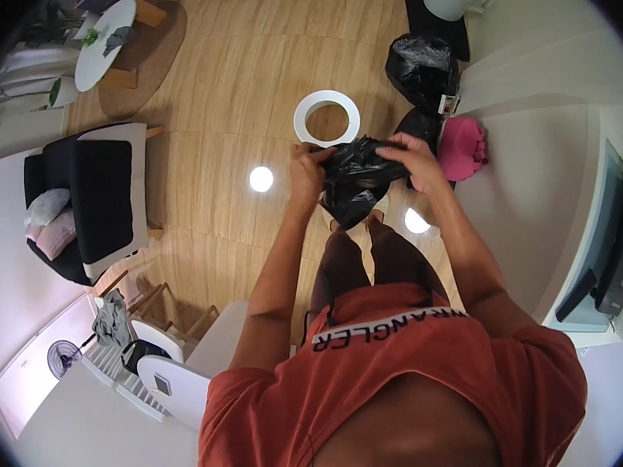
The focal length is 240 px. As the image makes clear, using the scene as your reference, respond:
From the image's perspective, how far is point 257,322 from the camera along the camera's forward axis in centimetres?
33.4

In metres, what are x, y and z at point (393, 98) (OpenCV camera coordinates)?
(0.381, -0.643, 0.957)

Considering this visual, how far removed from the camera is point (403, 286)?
462mm

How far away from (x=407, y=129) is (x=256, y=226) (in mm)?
895

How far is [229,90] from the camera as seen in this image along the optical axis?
1.046 m

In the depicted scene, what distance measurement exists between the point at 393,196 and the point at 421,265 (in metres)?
0.635

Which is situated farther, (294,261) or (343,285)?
(343,285)

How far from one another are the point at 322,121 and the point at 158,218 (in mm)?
1189

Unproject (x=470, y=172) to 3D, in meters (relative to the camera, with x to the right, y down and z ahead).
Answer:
(0.544, -0.217, 0.675)

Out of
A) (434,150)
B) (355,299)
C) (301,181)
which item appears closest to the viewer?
(301,181)

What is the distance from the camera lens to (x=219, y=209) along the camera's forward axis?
127.9 centimetres

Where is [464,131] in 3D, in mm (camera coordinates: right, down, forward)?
(533, -370, 660)

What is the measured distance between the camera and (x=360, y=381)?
0.552ft

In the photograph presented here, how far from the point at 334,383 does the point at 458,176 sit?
80.6cm

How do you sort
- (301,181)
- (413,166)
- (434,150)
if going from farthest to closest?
(434,150)
(301,181)
(413,166)

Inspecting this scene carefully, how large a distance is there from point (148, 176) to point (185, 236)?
48.4cm

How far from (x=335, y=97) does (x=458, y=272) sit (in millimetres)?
697

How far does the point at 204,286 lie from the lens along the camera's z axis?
146.5 cm

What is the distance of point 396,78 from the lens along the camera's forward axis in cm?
77.5

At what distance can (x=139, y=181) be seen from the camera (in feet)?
3.499

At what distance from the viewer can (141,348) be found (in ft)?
3.888

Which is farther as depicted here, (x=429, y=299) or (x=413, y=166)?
(x=429, y=299)

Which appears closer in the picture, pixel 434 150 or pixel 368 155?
pixel 368 155
